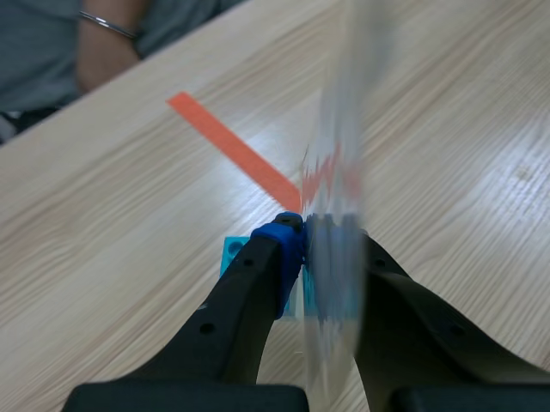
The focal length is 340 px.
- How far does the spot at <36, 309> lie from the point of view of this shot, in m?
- Approximately 0.225 meters.
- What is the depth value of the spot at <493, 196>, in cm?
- Its depth is about 24.4 centimeters.
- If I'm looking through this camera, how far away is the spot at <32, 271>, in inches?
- Close to 9.3 inches.
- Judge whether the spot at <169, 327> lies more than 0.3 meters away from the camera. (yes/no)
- no
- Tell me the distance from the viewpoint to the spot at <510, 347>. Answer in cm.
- Approximately 20.1 centimeters.
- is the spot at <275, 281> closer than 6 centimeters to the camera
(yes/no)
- no
